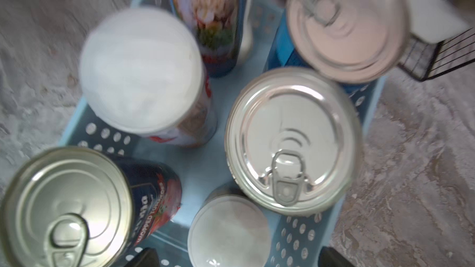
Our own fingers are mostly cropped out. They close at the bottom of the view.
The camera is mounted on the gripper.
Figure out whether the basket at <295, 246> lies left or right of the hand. I'd say right.
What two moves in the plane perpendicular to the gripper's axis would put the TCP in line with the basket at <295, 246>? You'd move 49 mm to the right and 52 mm down.
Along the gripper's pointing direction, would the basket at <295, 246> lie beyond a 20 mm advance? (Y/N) Y
